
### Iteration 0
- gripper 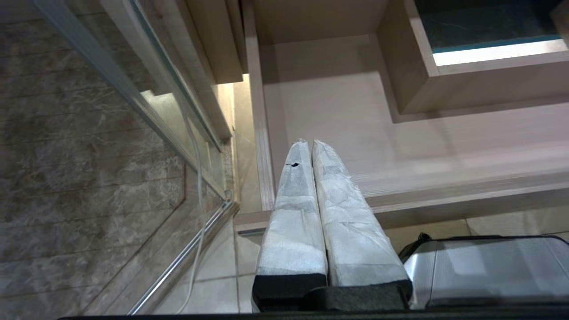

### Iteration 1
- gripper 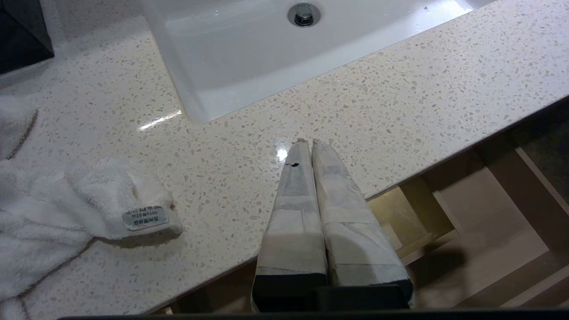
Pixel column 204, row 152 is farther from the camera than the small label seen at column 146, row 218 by 6 cm.
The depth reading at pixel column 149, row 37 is 30 cm.
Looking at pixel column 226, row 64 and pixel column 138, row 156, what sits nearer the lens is pixel column 138, row 156.
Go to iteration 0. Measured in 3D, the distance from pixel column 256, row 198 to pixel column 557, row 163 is 61 cm.
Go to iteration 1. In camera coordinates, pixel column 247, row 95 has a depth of 43 cm.
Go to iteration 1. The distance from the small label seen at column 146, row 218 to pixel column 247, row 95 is 28 cm.
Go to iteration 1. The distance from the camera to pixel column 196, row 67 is 44 cm.
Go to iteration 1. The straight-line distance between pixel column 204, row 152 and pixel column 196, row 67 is 24 cm.
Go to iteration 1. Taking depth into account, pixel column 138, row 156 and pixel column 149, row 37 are 14 cm apart.
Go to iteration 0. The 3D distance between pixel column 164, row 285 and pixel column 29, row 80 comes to 76 cm.
